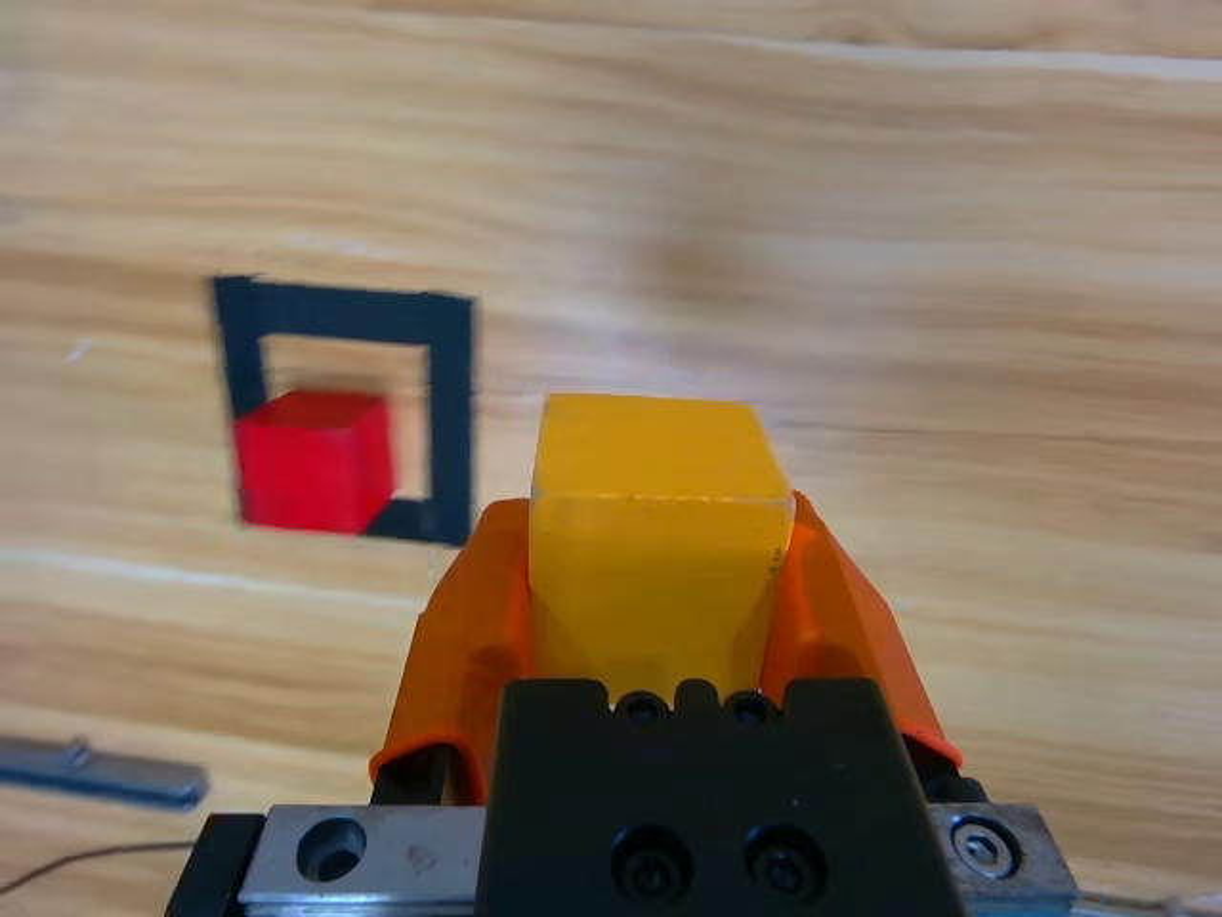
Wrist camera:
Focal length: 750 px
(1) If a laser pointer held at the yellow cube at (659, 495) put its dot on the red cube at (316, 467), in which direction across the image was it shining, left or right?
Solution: left
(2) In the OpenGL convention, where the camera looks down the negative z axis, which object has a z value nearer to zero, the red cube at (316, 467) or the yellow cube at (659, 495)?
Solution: the yellow cube
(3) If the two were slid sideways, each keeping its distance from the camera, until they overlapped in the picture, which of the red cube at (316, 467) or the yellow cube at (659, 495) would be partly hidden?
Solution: the red cube
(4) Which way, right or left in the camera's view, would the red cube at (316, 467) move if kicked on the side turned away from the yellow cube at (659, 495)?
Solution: right
